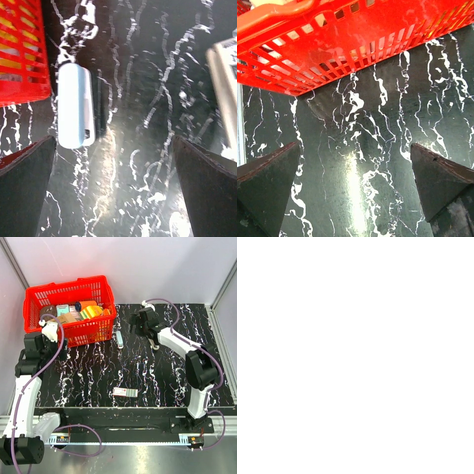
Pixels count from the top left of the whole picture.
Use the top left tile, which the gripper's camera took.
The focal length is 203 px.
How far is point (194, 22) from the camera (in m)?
0.237
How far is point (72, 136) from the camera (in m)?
0.236
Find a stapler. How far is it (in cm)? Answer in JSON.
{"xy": [74, 105], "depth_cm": 23.9}
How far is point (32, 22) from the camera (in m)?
0.271
